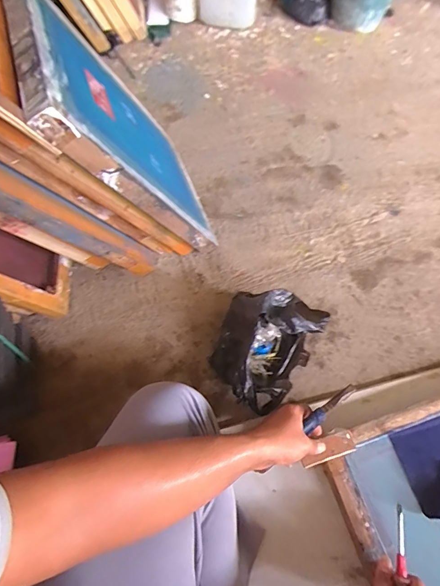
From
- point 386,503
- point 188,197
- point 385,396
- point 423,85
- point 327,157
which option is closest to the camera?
point 386,503

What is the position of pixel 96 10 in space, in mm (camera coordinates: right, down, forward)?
(-357, -818, 994)

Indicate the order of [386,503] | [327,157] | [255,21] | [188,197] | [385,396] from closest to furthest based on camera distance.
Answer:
[386,503] < [385,396] < [188,197] < [327,157] < [255,21]

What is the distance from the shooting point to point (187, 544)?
0.453 m

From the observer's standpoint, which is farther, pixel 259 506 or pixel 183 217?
pixel 183 217

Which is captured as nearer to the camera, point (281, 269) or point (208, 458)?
point (208, 458)

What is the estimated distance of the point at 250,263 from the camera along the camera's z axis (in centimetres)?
78.9

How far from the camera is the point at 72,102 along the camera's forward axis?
0.453 metres

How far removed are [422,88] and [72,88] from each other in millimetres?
1026

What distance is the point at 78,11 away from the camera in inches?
36.31

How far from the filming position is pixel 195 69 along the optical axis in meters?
1.050

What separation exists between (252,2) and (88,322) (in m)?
1.116

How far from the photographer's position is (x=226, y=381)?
67.1 centimetres

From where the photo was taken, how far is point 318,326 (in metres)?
0.597

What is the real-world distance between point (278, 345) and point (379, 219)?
0.409 meters

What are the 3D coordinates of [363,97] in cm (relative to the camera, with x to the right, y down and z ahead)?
(41.8, -57.1, 99.6)

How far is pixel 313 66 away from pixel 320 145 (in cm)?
32.3

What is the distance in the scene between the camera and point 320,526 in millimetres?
574

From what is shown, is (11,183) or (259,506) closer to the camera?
(11,183)

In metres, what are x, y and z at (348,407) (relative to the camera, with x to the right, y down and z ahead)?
(0.232, 0.206, 0.654)

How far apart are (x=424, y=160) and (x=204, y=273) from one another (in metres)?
0.660

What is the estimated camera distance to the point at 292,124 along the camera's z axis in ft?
3.163

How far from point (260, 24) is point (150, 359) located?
45.39 inches
